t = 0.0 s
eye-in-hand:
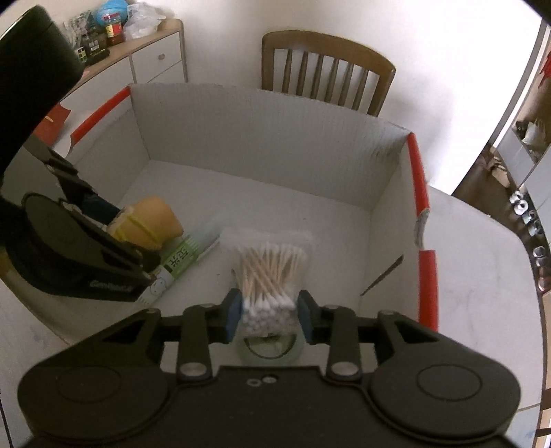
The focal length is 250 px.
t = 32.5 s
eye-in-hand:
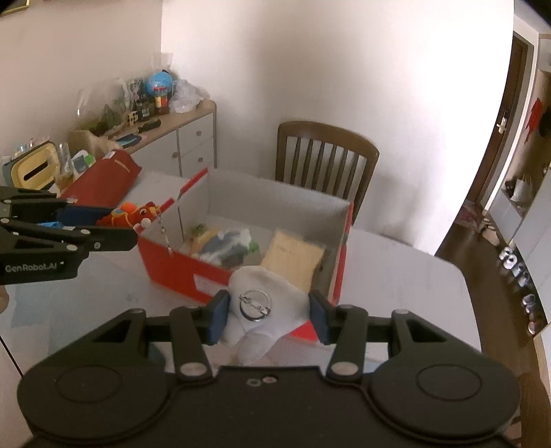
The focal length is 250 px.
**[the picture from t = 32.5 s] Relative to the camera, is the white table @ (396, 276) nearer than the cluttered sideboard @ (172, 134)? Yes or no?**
Yes

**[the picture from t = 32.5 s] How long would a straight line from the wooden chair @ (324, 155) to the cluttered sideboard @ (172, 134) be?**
65.6 cm

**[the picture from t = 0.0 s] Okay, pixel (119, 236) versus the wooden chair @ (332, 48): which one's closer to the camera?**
Pixel (119, 236)

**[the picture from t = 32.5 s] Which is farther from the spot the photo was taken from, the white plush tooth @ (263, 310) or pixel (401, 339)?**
The white plush tooth @ (263, 310)

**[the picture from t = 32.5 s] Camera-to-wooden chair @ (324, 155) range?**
109.8 cm

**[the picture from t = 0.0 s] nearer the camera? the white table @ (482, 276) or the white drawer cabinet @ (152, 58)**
The white table

